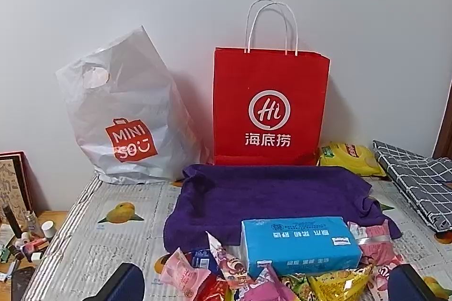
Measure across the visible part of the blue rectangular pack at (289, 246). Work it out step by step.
Actual span ≈ 15.6 cm
Opposite edges: (241, 249), (356, 244)
Span in pixels = √((356 - 241)² + (249 - 244)²) = 115 px
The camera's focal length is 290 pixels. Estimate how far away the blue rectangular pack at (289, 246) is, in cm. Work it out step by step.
Depth = focal length · actual span / span in pixels = 290 · 15.6 / 115 = 39.3 cm
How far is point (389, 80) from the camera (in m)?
0.688
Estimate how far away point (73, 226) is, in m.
0.444
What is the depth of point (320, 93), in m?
0.566
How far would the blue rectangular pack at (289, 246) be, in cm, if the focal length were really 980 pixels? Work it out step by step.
Depth = focal length · actual span / span in pixels = 980 · 15.6 / 115 = 132.9 cm
